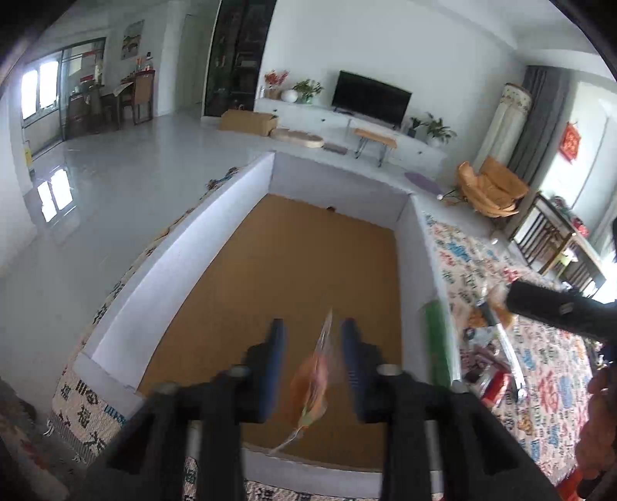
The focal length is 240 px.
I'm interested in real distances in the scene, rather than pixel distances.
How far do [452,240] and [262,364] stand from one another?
0.61 m

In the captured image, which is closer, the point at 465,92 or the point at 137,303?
the point at 137,303

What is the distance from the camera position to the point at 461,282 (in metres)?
0.43

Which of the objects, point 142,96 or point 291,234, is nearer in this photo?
point 291,234

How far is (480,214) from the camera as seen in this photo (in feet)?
7.09

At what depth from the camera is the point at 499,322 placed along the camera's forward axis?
0.31 meters

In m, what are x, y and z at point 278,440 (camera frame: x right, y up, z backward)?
(-0.031, -0.168, -0.181)

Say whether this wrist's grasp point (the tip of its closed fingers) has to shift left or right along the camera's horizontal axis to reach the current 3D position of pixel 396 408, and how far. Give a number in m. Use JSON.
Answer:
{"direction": "right", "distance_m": 0.026}

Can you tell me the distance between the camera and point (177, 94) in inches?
106.34

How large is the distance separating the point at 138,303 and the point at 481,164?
310.9 centimetres

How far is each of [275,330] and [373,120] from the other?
116.41 inches

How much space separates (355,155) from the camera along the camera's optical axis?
8.003ft

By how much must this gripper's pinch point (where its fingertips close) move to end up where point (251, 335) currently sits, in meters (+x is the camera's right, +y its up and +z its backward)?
(-0.069, -0.045, -0.129)

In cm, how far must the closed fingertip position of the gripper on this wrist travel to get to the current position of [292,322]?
15.8

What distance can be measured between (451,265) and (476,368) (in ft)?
0.83

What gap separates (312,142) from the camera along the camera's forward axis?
2.31 metres

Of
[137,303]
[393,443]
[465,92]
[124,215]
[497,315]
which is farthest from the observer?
[465,92]

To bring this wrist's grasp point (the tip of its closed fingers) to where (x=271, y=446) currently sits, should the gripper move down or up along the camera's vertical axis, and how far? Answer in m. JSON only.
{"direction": "down", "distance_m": 0.138}

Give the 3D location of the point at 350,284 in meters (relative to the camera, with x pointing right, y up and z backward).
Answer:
(0.057, -0.029, -0.350)

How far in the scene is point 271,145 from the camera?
2206 mm

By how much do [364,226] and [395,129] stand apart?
2596mm

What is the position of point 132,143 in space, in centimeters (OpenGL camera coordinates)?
(-212.1, 143.5, -193.3)

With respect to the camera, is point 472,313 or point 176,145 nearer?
point 472,313

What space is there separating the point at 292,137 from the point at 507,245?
8.425ft

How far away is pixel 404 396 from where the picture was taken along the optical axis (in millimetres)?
63

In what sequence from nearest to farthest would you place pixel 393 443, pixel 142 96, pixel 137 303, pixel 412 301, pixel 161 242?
1. pixel 393 443
2. pixel 137 303
3. pixel 161 242
4. pixel 412 301
5. pixel 142 96

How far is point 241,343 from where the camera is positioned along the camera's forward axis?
0.25 m
